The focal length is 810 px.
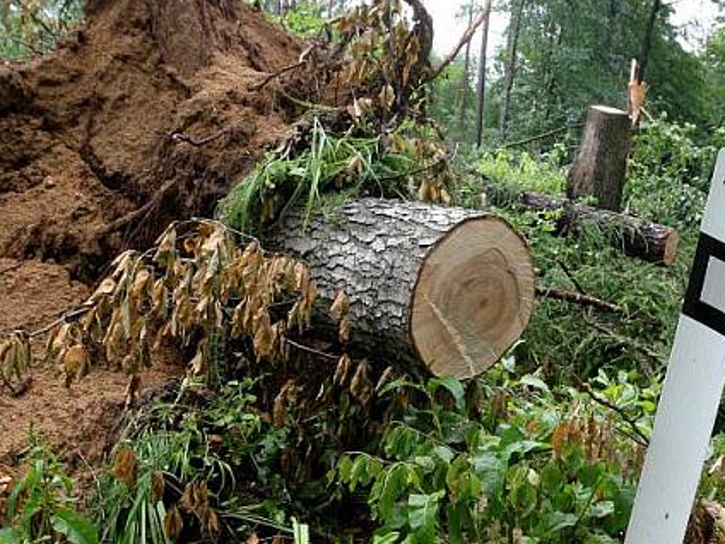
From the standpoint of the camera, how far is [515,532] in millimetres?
2870

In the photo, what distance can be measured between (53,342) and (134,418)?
537mm

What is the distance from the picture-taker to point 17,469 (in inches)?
122

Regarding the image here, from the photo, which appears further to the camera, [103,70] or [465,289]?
[103,70]

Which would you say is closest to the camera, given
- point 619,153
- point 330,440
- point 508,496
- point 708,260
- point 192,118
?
point 708,260

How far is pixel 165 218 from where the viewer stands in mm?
4185

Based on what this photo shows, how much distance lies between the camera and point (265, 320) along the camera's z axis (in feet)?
9.62

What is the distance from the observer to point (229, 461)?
3321 mm

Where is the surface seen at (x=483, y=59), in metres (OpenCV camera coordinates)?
(3.58, -6.29, 23.80)

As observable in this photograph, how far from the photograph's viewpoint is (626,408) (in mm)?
3269

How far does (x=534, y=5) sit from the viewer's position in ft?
83.3

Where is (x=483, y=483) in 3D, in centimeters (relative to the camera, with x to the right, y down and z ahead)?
(39, 68, 263)

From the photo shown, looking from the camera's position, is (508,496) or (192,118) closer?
(508,496)

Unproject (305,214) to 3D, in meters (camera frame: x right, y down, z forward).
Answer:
(-0.24, -0.25, 3.55)

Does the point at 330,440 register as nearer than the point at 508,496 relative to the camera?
No

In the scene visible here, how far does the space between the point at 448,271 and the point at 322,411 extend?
82cm

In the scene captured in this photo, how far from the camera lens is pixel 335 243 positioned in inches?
133

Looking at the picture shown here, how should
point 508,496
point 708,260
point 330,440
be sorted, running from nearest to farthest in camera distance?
point 708,260, point 508,496, point 330,440

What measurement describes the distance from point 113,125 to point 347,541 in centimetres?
282

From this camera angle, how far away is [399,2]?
153 inches

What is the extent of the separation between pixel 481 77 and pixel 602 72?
14.7ft

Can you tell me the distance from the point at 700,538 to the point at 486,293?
1.15m

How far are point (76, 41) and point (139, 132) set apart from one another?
3.00 feet
